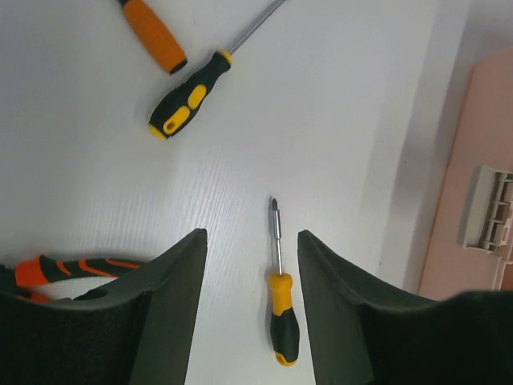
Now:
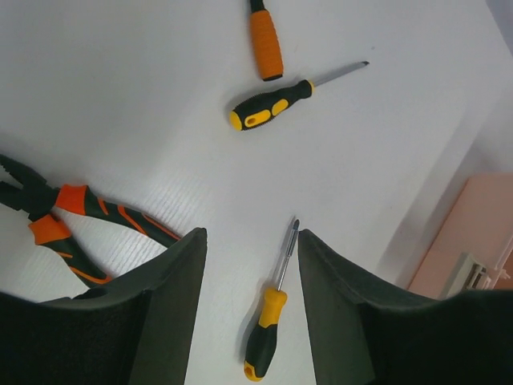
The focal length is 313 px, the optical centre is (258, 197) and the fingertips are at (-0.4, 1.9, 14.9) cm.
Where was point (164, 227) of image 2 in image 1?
[131, 262]
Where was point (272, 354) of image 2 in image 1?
[297, 338]
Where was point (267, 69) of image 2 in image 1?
[167, 60]
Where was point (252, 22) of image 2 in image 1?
[128, 16]
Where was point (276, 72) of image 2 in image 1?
[178, 60]
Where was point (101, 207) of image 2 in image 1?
[61, 269]
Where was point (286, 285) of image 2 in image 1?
[287, 268]
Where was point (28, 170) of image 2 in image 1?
out of view
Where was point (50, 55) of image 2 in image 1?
out of view
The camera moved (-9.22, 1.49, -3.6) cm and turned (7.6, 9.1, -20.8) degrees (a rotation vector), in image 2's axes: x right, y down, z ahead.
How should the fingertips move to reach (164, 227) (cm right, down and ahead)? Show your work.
In image 1: (131, 262)
Lens distortion: small
Without the rotation = (131, 262) rotated by (-7.6, -9.1, 20.8) degrees = (40, 248)
Parallax in x = 40 − 164 = -124 px
Pixels from centre = 40 − 258 = -218 px
Depth = (focal length × move right − pixels from centre × move ahead) ÷ parallax = (313 × (-9.22) − (-218) × (-3.6)) ÷ (-124) = (-2885.86 − 784.8) ÷ (-124) = -3670.66 ÷ (-124) = 29.6 cm
Right of the camera = (x − centre x) × depth ÷ focal length = (164 − 258) × 29.6 ÷ 313 = -8.9 cm
Down from the camera = (y − centre y) × depth ÷ focal length = (227 − 197) × 29.6 ÷ 313 = 2.8 cm
Offset = (right, down, depth) − fingertips = (-8.9, 2.8, 29.6) − (-0.4, 1.9, 14.9) = (-8.5, 0.9, 14.7) cm
Between the fingers? no
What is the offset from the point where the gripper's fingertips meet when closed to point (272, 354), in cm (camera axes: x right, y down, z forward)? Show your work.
In image 1: (297, 338)
Lens distortion: small
Without the rotation = (297, 338) rotated by (-7.6, -9.1, 20.8) degrees = (184, 388)
Parallax in x = 184 − 272 = -88 px
Pixels from centre = 184 − 258 = -74 px
Depth = (focal length × move right − pixels from centre × move ahead) ÷ parallax = (313 × (-9.22) − (-74) × (-3.6)) ÷ (-88) = (-2885.86 − 266.4) ÷ (-88) = -3152.26 ÷ (-88) = 35.8 cm
Right of the camera ≈ 1.6 cm
Down from the camera ≈ 18.2 cm
Offset = (right, down, depth) − fingertips = (1.6, 18.2, 35.8) − (-0.4, 1.9, 14.9) = (2.0, 16.3, 20.9) cm
Between the fingers? no
